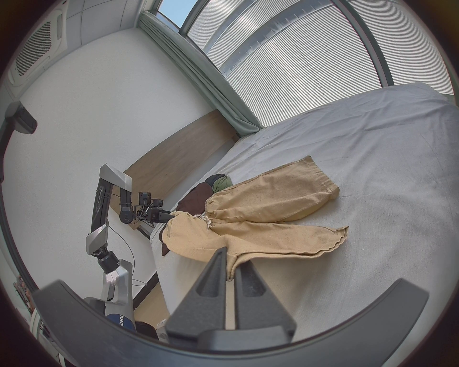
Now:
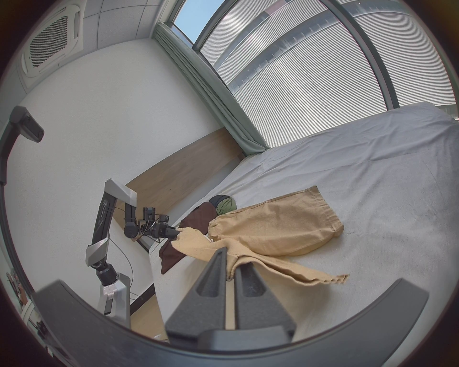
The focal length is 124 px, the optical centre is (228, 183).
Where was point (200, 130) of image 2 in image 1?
[193, 114]
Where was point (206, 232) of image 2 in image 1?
[203, 210]
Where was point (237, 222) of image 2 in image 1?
[232, 196]
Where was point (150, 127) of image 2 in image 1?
[140, 114]
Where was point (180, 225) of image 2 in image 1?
[177, 207]
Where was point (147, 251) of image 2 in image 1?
[148, 237]
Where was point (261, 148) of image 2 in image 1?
[255, 128]
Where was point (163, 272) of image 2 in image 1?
[163, 254]
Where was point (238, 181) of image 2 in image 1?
[233, 160]
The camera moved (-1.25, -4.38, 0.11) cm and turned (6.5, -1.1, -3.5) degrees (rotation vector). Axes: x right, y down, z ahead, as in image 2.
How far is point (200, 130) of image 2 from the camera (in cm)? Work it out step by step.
Same point in image 1: (193, 114)
Lens distortion: too large to triangulate
Depth by eye: about 129.6 cm
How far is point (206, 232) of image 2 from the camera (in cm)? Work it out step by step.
Same point in image 1: (203, 210)
Lens distortion: small
Corrected for the turn = (203, 210) rotated by (-6.5, 1.1, 3.5) degrees = (203, 223)
Disparity in y = 223 - 232 = -9 px, too small to triangulate
Depth by eye: about 54.5 cm
